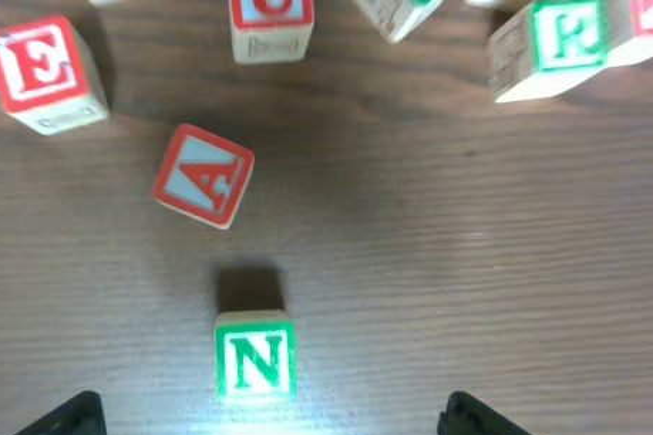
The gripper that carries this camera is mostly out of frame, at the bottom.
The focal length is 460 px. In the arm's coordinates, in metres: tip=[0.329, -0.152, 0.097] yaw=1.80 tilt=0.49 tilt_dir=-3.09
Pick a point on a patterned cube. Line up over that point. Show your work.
Patterned cube: at (255, 333)
Where the gripper would land: (247, 352)
Error right in the picture ≈ 0.002 m
Error up in the picture ≈ 0.008 m
Picture right, in the arm's axes = (cos(yaw), sin(yaw)) = (cos(1.80), sin(1.80)) = (-0.227, 0.974)
Picture up, in the arm's axes = (-sin(yaw), cos(yaw)) = (-0.974, -0.227)
Move = error right × picture right + error up × picture up = 0.002 × (-0.227, 0.974) + 0.008 × (-0.974, -0.227) = (-0.008, 0.000) m
Target = tip + move = (0.329, -0.152) + (-0.008, 0.000) = (0.321, -0.152) m
Length of the move = √((-0.008)² + 0.000²) = 0.008 m
Already lined up (within 0.02 m)? 0.008 < 0.02, so yes
